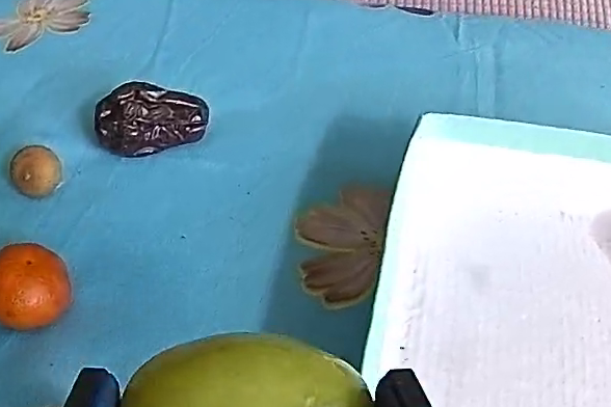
Q1. Is the dark date at (137, 118)'s width bigger than 1.8 cm?
[1] No
[2] Yes
A1. 2

Q2. Which is nearer to us in this shot, the dark date at (137, 118) or the tangerine at (22, 282)?
[1] the dark date
[2] the tangerine
A2. 2

Q3. What size is the dark date at (137, 118) along its longest edge?
[1] 22.9 cm
[2] 46.5 cm
[3] 11.3 cm
[4] 5.6 cm
A3. 4

Q4. For this image, determine the depth of the small brown fruit at (33, 169).
[1] 29.3 cm
[2] 225.6 cm
[3] 114.3 cm
[4] 57.9 cm
A4. 1

